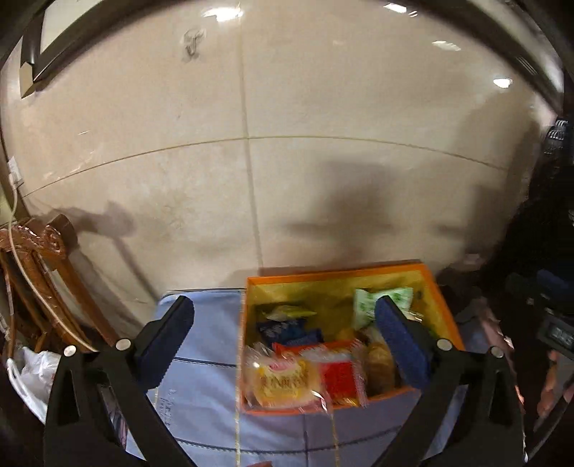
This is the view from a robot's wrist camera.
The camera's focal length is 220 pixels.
Quick one: the orange box at x=444, y=306 nearer the lens than the beige tiled wall at x=323, y=107?
No.
Quick one: the spot at x=232, y=292 nearer the lens than the spot at x=280, y=175?
No.
Quick one: the dark blue packet at x=283, y=330 nearer the lens than the spot at x=258, y=72?
No.
Tell me the distance from the viewpoint to the table at x=204, y=359.
314 millimeters from the camera.
Could you tell me how far apart the table at x=204, y=359 and the beige tiled wall at x=323, y=107 really are?
Roughly 415 millimeters.
How far is the orange box at x=444, y=306 located from the spot at x=232, y=292?
Close to 395 millimeters.
